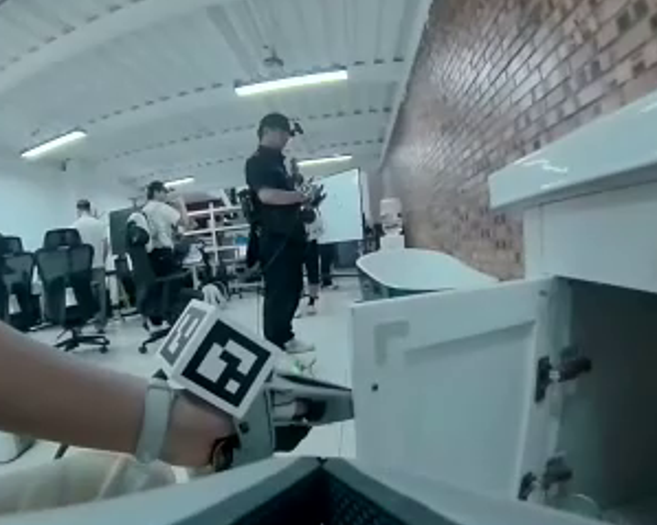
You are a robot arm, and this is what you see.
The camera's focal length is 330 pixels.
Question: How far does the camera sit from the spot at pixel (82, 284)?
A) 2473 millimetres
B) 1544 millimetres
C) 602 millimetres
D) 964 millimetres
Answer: A

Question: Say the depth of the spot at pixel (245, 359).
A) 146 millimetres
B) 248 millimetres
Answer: B

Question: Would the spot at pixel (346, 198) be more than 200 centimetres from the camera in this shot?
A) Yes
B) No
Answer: A

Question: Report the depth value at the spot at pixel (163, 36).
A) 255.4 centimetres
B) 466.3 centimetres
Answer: A

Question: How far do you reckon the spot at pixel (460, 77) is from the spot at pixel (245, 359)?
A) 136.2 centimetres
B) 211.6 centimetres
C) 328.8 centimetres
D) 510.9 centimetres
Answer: B

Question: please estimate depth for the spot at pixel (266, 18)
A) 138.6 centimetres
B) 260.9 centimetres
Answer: B

